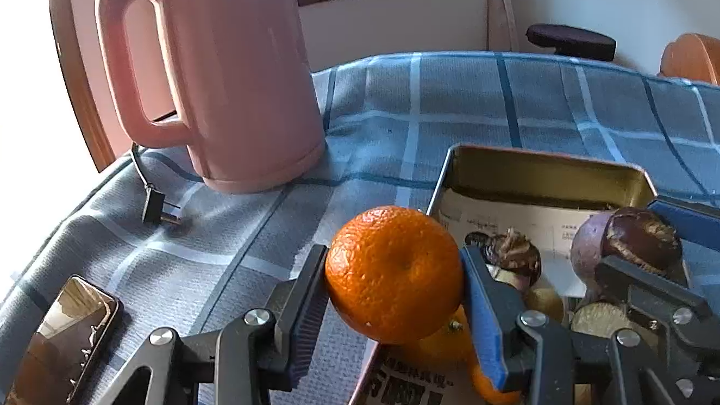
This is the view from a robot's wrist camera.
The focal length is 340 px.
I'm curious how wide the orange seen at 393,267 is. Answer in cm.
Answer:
roughly 4.3 centimetres
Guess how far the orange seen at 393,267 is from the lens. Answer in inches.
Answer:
I'd say 3.7 inches.
